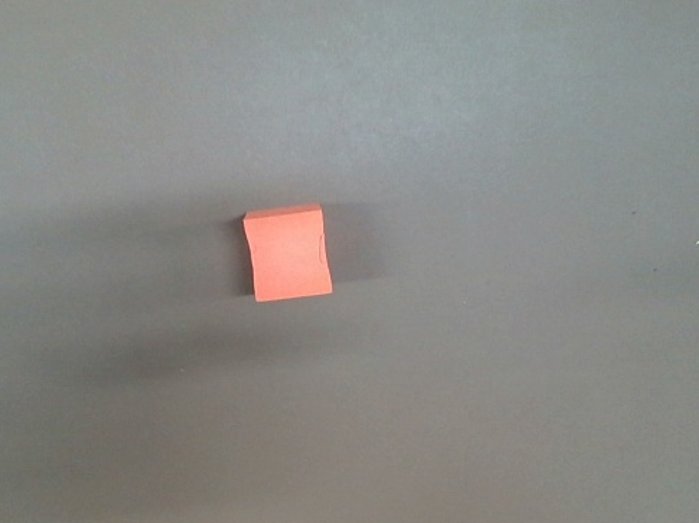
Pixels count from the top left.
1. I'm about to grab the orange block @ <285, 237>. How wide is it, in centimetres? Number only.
5.6
